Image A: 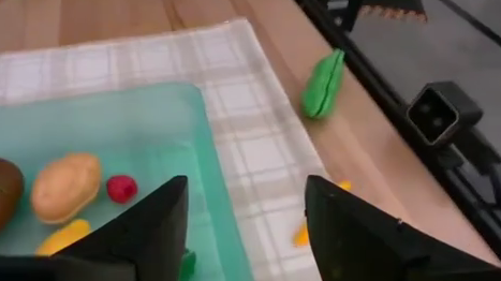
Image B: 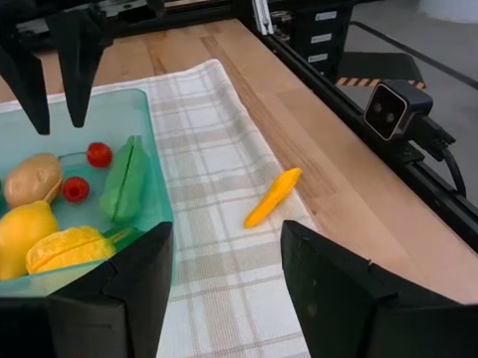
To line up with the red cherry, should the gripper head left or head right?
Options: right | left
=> left
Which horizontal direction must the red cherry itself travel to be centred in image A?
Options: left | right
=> right
